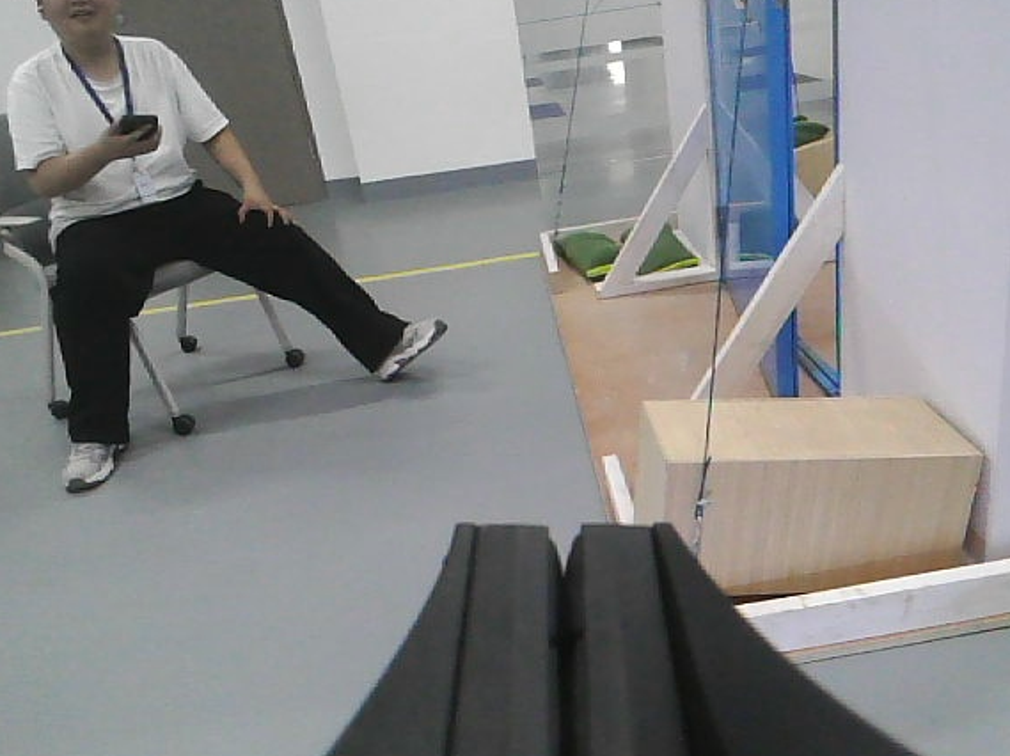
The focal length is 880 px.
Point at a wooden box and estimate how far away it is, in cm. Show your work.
Location: (829, 490)
Edges: (634, 496), (971, 496)
Size in the image = 971 - 634 = 337 px
Actual size: about 51.3 cm
Distance = focal length * actual size / size in the image = 880 * 51.3 / 337 = 134.0 cm
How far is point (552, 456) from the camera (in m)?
2.01
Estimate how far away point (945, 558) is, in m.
1.38
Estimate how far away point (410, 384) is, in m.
2.50
